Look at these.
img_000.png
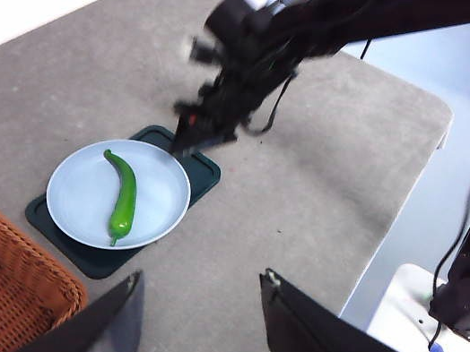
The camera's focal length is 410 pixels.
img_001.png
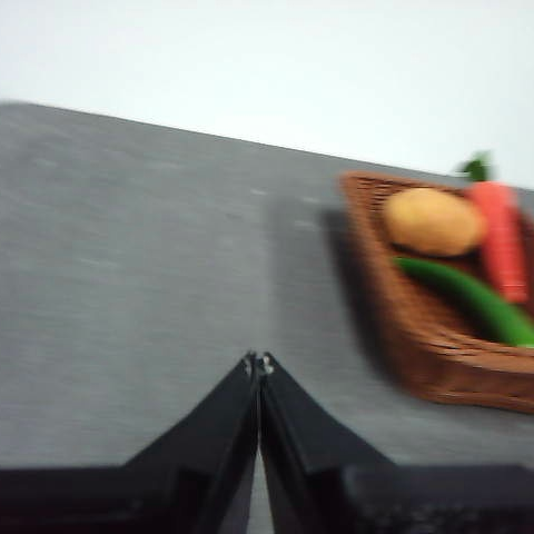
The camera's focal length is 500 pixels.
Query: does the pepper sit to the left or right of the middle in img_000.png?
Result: left
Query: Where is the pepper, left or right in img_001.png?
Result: right
